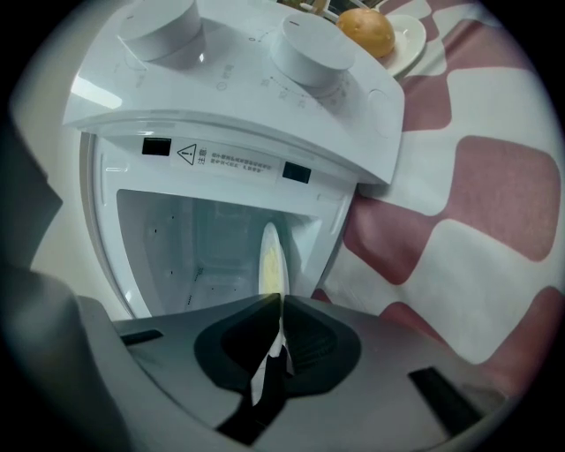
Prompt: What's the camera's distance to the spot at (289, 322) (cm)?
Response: around 9.2 cm

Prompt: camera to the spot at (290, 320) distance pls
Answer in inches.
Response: around 3.5 in

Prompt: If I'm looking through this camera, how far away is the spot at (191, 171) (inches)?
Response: around 3.0 in

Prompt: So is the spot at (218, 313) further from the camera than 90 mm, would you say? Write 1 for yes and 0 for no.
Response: 0

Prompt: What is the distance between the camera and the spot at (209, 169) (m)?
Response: around 0.080 m

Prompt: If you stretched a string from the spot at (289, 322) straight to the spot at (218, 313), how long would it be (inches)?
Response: around 2.2 in

